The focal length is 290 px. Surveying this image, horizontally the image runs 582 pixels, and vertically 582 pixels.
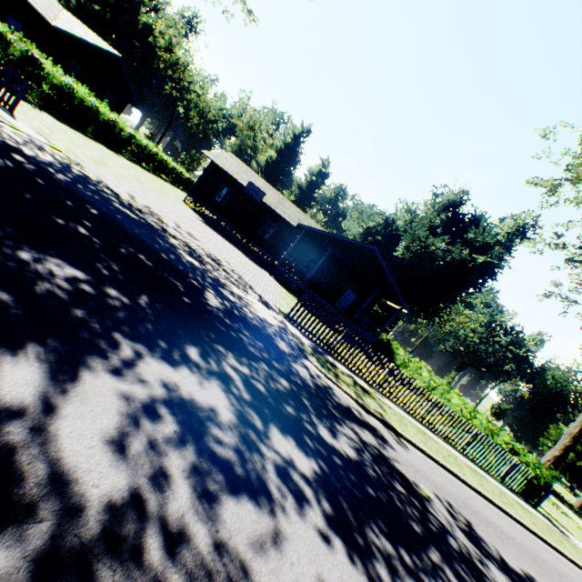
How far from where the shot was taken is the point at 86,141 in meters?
17.6

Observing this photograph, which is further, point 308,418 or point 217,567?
point 308,418

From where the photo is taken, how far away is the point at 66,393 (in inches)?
102

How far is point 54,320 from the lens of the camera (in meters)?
3.23

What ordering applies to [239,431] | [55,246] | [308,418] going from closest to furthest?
[239,431], [55,246], [308,418]

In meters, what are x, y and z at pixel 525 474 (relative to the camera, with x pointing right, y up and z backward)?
(10.72, -8.39, -13.33)

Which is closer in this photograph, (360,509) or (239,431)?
(239,431)

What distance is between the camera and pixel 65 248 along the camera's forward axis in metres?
4.77

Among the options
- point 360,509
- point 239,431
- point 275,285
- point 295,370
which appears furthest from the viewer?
point 275,285

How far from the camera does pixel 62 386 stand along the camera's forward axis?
2.61 metres

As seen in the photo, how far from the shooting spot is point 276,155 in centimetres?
5716

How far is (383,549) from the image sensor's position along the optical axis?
12.1 ft

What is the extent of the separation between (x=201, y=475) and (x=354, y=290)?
2640 centimetres

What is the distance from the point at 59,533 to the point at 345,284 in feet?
89.2

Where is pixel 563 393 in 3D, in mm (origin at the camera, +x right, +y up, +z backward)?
(61245, -23005, -65438)

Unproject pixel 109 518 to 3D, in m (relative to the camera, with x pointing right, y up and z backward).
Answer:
(-1.25, -1.57, -2.01)

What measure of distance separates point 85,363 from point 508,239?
41.2m

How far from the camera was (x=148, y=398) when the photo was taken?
3.19 meters

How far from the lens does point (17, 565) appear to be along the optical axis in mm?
1556

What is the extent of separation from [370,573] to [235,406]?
2415mm

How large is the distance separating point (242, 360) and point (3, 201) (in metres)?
4.74

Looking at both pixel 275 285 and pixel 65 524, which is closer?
pixel 65 524

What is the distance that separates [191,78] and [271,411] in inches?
2653
